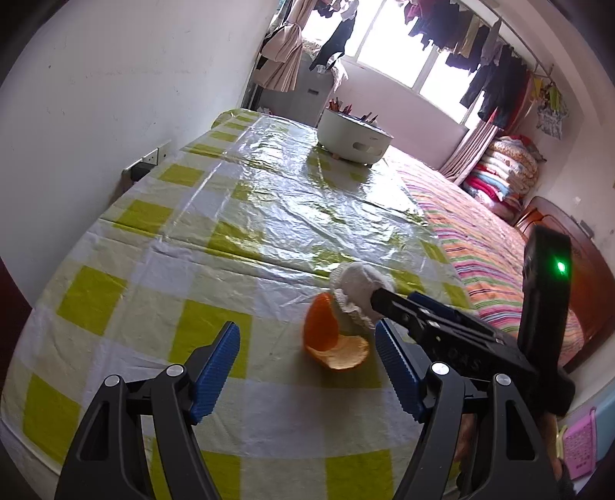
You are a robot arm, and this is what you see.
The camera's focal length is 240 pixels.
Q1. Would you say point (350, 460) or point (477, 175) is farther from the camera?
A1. Point (477, 175).

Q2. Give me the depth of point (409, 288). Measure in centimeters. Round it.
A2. 29 cm.

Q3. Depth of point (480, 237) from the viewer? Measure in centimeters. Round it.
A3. 63 cm.

